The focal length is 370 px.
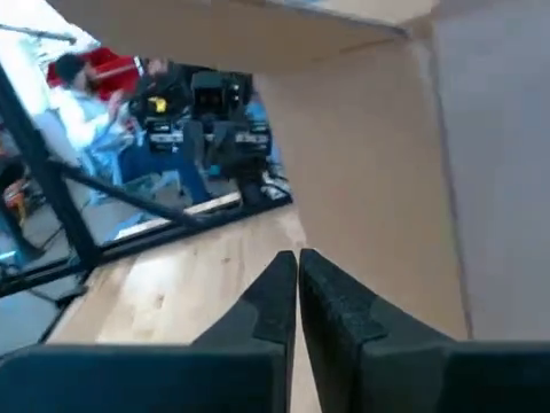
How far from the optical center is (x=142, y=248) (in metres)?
0.766

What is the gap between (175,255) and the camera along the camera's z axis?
70.4 centimetres

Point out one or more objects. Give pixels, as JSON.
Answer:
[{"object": "box wall", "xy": [541, 172]}]

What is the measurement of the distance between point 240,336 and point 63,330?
0.631 meters

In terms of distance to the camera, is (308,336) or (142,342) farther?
(142,342)

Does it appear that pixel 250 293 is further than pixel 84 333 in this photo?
No

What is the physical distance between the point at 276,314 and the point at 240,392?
0.033 metres

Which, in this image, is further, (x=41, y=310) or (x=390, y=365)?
(x=41, y=310)

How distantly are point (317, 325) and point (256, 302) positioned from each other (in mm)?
17

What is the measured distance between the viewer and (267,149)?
1.835ft

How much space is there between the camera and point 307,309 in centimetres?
8.9

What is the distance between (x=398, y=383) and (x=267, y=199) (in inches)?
28.80

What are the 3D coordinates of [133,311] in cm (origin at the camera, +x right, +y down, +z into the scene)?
(-21.7, 16.1, 56.2)

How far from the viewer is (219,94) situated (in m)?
0.534

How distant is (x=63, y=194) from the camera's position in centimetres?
71.4

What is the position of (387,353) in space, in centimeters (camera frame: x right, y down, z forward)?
(1.5, 2.0, 5.0)

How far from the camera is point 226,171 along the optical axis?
54.1cm

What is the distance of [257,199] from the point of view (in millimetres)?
768
